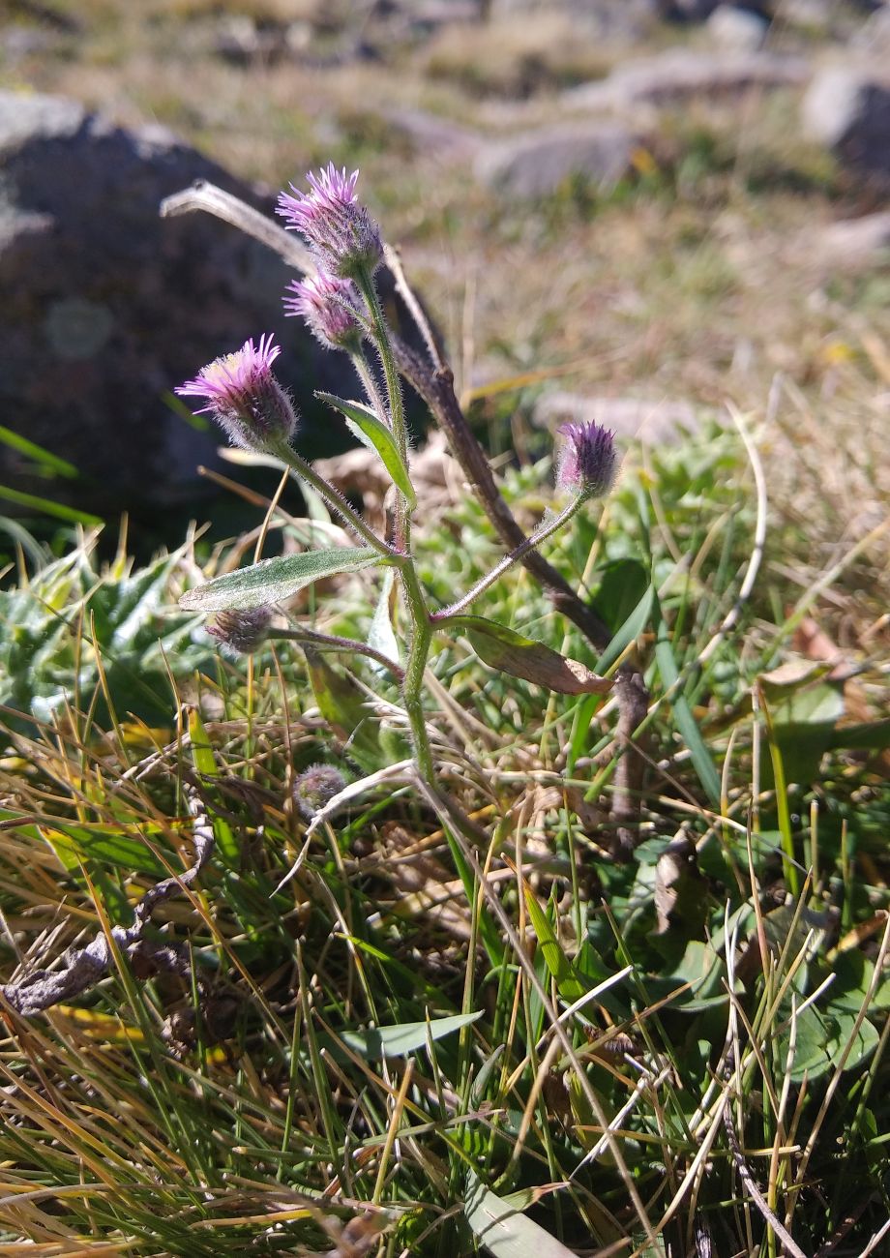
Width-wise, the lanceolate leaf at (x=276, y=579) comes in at 7 mm.
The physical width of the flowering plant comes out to 80 mm.
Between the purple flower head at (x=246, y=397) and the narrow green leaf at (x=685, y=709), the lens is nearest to the purple flower head.
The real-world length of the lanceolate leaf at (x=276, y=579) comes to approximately 35 mm.
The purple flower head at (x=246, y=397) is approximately 16 mm in width.
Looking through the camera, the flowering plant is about 215 mm away.
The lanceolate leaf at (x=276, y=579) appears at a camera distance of 215 mm.
